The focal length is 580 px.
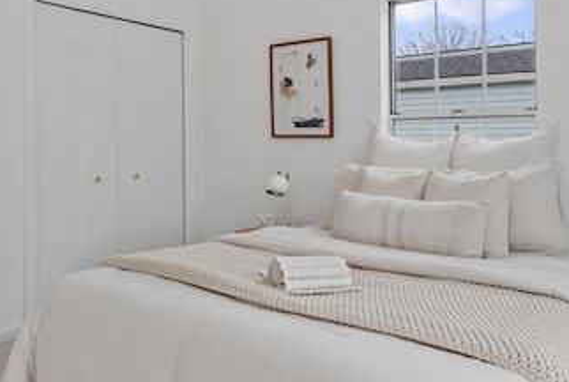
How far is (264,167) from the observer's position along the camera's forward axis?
13.8 feet

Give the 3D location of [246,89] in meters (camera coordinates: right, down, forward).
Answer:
(-0.29, -0.76, 4.27)

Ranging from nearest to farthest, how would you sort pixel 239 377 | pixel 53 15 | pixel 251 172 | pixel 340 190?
pixel 239 377, pixel 340 190, pixel 53 15, pixel 251 172

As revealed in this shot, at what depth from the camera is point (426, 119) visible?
11.5 ft

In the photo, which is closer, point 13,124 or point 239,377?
point 239,377

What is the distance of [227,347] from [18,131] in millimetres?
2473

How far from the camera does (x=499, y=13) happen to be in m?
3.20

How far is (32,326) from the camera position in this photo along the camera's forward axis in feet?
6.65

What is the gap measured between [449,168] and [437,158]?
93 millimetres

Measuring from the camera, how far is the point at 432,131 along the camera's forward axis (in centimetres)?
350

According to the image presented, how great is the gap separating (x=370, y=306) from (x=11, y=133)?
260 cm

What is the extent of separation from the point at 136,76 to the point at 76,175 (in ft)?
2.80

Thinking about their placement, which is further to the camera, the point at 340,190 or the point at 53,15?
the point at 53,15

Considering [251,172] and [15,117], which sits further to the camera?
[251,172]

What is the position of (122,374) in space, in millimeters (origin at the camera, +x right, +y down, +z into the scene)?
(-460, 516, 1671)

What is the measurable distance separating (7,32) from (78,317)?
2.16 m

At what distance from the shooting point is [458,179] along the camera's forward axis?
2620mm

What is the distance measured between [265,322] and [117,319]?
1.67 feet

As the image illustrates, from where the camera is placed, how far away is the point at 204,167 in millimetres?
4610

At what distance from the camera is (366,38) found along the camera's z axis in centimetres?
360

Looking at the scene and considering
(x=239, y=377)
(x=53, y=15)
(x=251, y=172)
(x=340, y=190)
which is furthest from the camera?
(x=251, y=172)

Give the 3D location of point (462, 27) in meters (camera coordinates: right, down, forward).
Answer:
(1.04, -0.96, 3.35)

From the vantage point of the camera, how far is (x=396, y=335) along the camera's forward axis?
57.2 inches
